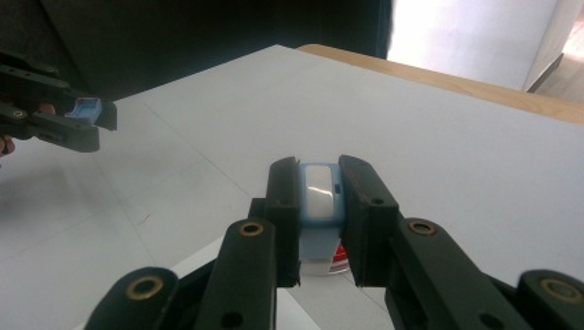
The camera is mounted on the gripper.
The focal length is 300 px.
Operator: Can you tell how far the surface at (86,300) is from the camera? Answer in a sentence.
Robot: As far as I can tell, the surface at (86,300) is 0.202m from the camera.
Operator: does the surface at (192,116) sit further than 0.2m away from the lens
Write 1 for yes and 0 for no.
Robot: 1
Operator: How far from the camera would you say the surface at (407,168) is? Answer in a sentence.
Robot: The surface at (407,168) sits 0.278m from the camera.
Operator: Which has the lower depth value, the surface at (156,105) or the surface at (467,222)? Answer in a sentence.
Robot: Of the surface at (467,222) and the surface at (156,105), the one nearer the lens is the surface at (467,222).
Operator: please estimate depth for the surface at (546,33)
Answer in a sentence.
Robot: From where the picture was taken, the surface at (546,33) is about 1.224m away.
